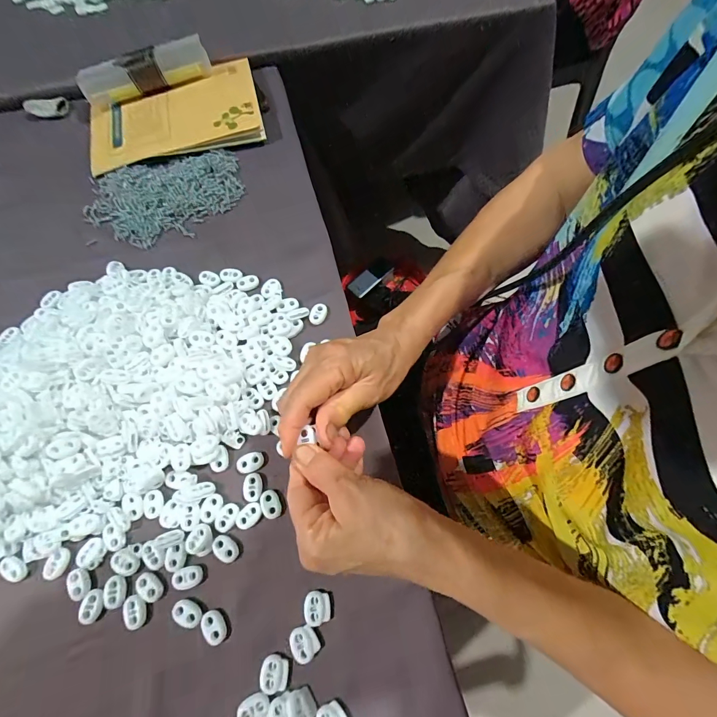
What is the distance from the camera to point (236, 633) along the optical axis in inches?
10.86

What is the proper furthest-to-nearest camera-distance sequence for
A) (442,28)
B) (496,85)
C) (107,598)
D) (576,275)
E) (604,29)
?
(604,29)
(496,85)
(442,28)
(107,598)
(576,275)

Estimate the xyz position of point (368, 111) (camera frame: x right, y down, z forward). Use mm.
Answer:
(15, -389, 587)

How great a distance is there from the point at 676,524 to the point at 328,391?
196 millimetres

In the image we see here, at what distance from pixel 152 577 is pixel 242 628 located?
0.08 m

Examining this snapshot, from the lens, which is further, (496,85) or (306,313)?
(496,85)

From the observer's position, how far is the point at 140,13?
587mm

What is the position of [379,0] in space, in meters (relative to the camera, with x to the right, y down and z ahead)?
(0.030, -0.510, 0.532)

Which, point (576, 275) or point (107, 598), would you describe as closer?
point (576, 275)

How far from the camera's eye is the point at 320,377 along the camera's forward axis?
0.25 meters

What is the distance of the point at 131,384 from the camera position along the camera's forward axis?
0.32 metres

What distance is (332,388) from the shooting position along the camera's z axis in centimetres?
25.7

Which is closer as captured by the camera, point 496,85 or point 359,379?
point 359,379

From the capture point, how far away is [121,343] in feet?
1.07

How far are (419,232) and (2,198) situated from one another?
0.91 metres

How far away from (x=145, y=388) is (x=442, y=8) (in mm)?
646

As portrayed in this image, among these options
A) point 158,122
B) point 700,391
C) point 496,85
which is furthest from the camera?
point 496,85

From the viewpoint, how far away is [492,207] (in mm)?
340

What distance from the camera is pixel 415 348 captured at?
0.30 m

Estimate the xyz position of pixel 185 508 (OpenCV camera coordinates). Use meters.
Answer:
(-0.140, 0.121, 0.302)

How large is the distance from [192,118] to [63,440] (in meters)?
0.38

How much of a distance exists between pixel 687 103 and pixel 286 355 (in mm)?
310

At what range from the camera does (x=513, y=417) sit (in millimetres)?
267
